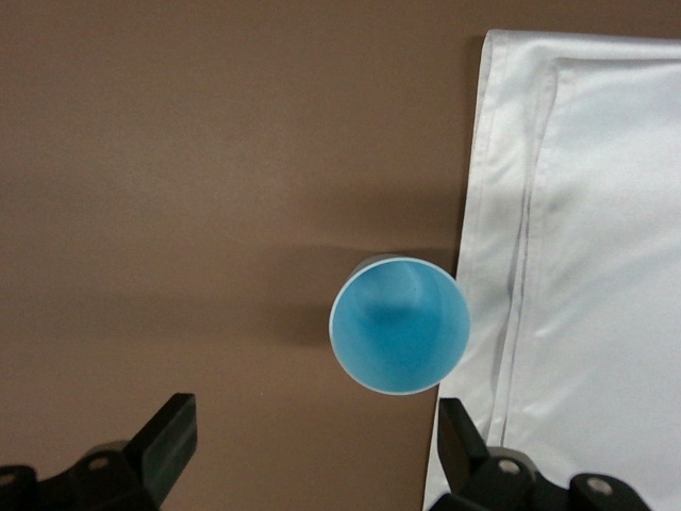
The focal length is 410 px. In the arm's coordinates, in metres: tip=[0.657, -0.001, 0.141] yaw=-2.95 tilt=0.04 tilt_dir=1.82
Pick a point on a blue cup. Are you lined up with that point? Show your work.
Blue cup: at (400, 319)
Going straight down, the gripper lands at: (329, 319)
Offset right in the picture ≈ 0.052 m
Offset up in the picture ≈ -0.001 m
Picture right, in the arm's axes = (cos(yaw), sin(yaw)) = (cos(-2.95), sin(-2.95)) = (-0.982, -0.190)
Picture up, in the arm's axes = (-sin(yaw), cos(yaw)) = (0.190, -0.982)
Move = offset right · picture right + offset up · picture up = 0.052 · (-0.982, -0.190) + (-0.001) · (0.190, -0.982) = (-0.051, -0.009) m
Goal = tip + move = (0.657, -0.001) + (-0.051, -0.009) = (0.606, -0.010) m
Distance to move = √((-0.051)² + (-0.009)²) = 0.052 m
Lined up (within 0.02 m)? 0.052 ≥ 0.02, so no
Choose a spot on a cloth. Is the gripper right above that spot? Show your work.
Cloth: at (566, 378)
Going straight down, the gripper lands at: (329, 319)
Offset right in the picture ≈ 0.178 m
Offset up in the picture ≈ -0.049 m
Picture right, in the arm's axes = (cos(yaw), sin(yaw)) = (cos(-2.95), sin(-2.95)) = (-0.982, -0.190)
Picture up, in the arm's axes = (-sin(yaw), cos(yaw)) = (0.190, -0.982)
Move = offset right · picture right + offset up · picture up = 0.178 · (-0.982, -0.190) + (-0.049) · (0.190, -0.982) = (-0.184, 0.014) m
Goal = tip + move = (0.657, -0.001) + (-0.184, 0.014) = (0.473, 0.013) m
Distance to move = √((-0.184)² + 0.014²) = 0.185 m
Lined up (within 0.02 m)? 0.185 ≥ 0.02, so no
